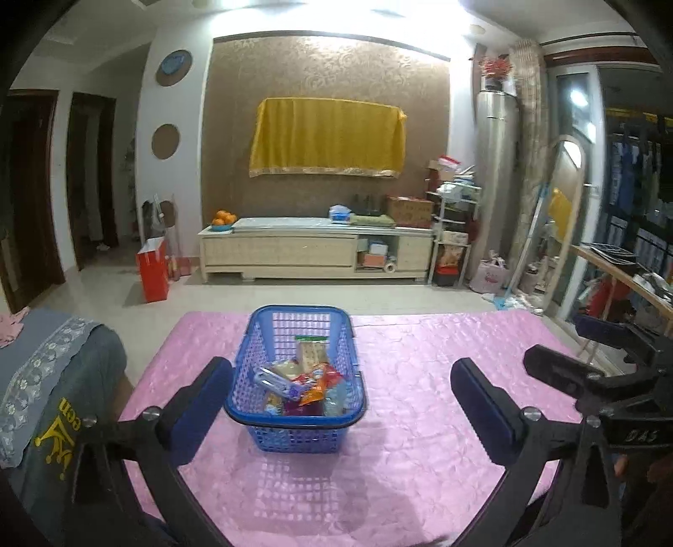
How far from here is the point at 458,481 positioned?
0.272m

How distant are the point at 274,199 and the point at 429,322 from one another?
5.401ft

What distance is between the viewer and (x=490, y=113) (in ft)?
4.838

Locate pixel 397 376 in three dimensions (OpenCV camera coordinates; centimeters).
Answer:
(11.9, 19.3, 49.9)

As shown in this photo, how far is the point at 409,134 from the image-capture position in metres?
1.807

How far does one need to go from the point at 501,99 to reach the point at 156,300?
300.9 centimetres

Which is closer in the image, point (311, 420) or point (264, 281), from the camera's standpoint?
point (311, 420)

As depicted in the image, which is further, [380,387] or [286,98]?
[286,98]

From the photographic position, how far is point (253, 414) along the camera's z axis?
254 mm

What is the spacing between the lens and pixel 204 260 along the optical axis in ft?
5.502

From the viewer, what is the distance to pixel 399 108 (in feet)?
5.587

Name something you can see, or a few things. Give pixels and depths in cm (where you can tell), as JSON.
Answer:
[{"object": "red paper bag", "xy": [154, 269], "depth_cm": 134.9}, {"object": "tall mirror", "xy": [566, 219]}, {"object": "yellow cloth", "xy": [327, 143], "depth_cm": 171.8}, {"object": "long cream cabinet", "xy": [316, 253], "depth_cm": 177.9}]

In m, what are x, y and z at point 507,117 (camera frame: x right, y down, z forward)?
(1.356, -1.340, 1.427)

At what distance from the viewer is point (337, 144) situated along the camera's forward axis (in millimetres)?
1731

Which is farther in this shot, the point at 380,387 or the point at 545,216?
the point at 545,216

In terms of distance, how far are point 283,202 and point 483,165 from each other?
1.651 metres

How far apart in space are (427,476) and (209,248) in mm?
1797

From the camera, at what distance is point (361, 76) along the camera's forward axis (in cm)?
156.1
